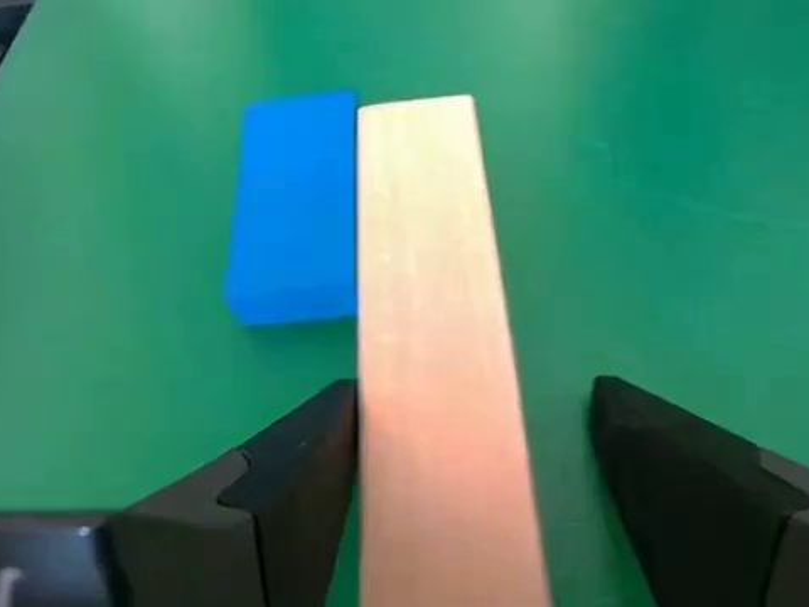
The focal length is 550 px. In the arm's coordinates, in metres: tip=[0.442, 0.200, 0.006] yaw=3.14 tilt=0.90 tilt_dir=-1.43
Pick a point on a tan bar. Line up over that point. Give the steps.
Tan bar: pixel (428, 321)
Going straight down, the gripper lands at: (474, 399)
Gap right in the image ≈ -0.007 m
Gap up in the image ≈ 0.010 m
Image right, in the arm's axes = (cos(yaw), sin(yaw)) = (cos(3.14), sin(3.14)) = (-1.000, 0.002)
Image up, in the arm's axes = (-sin(yaw), cos(yaw)) = (-0.002, -1.000)
Move = gap right × image right + gap up × image up = -0.007 × (-1.000, 0.002) + 0.010 × (-0.002, -1.000) = (0.007, -0.010) m
New position = tip + move = (0.442, 0.200) + (0.007, -0.010) = (0.449, 0.190) m
Distance to move = √(0.007² + (-0.010)²) = 0.012 m
Lined up already (within 0.02 m)? 0.012 < 0.02, so yes
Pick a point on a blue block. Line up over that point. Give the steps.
Blue block: pixel (290, 206)
Going straight down, the gripper lands at: (474, 399)
Gap right in the image ≈ -0.038 m
Gap up in the image ≈ 0.042 m
Image right, in the arm's axes = (cos(yaw), sin(yaw)) = (cos(3.14), sin(3.14)) = (-1.000, 0.002)
Image up, in the arm's axes = (-sin(yaw), cos(yaw)) = (-0.002, -1.000)
Move = gap right × image right + gap up × image up = -0.038 × (-1.000, 0.002) + 0.042 × (-0.002, -1.000) = (0.038, -0.042) m
New position = tip + move = (0.442, 0.200) + (0.038, -0.042) = (0.480, 0.158) m
Distance to move = √(0.038² + (-0.042)²) = 0.057 m
Lined up already (within 0.02 m)? 0.057 ≥ 0.02, so no
